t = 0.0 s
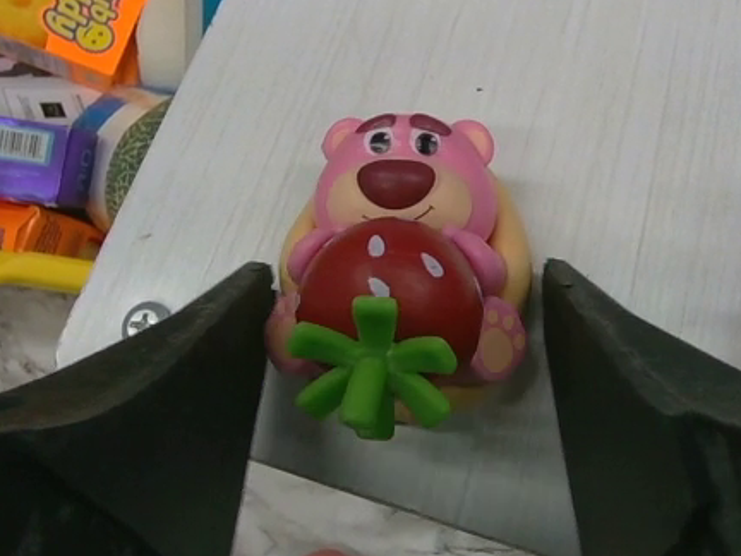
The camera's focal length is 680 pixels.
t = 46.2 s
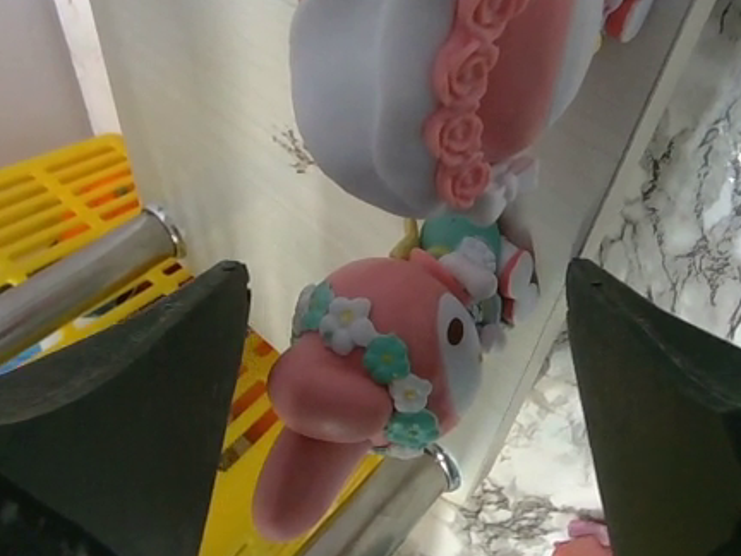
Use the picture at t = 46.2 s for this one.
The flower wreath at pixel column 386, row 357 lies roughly twenty-five millimetres from the fingertips.
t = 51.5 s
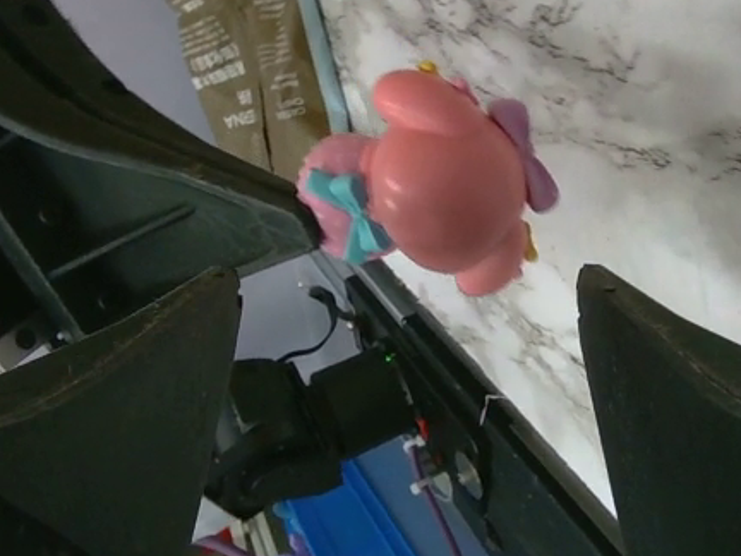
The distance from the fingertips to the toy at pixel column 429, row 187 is twenty-one millimetres.
